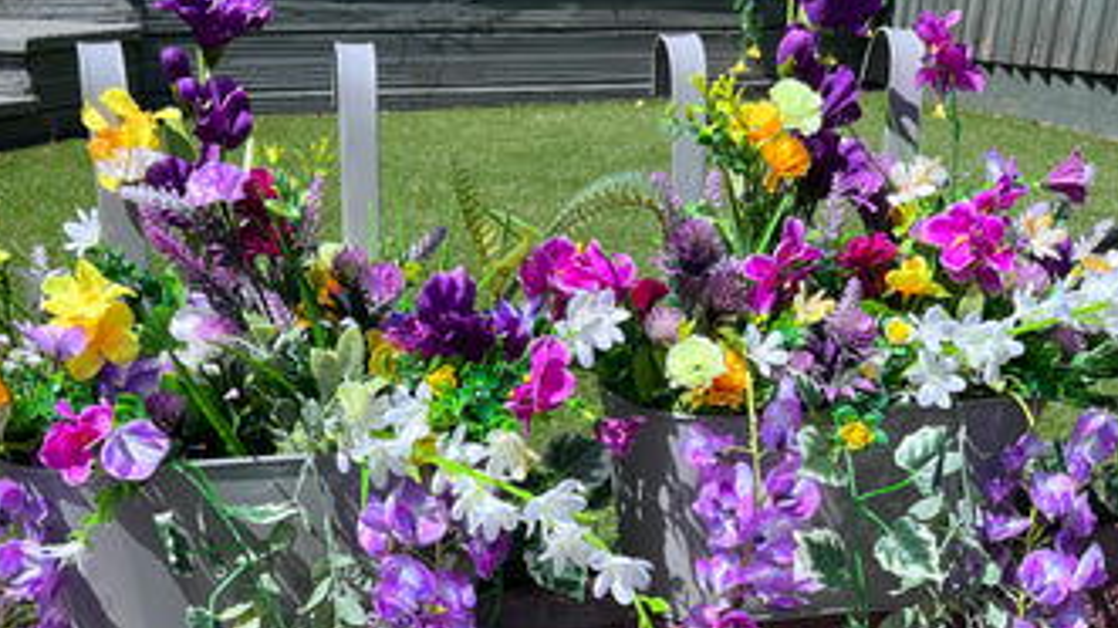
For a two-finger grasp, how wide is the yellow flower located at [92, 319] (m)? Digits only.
0.06
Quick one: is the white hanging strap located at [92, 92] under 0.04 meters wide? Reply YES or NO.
YES.
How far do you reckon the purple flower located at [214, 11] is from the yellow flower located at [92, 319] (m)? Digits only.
0.22
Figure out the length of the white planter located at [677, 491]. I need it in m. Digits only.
0.26
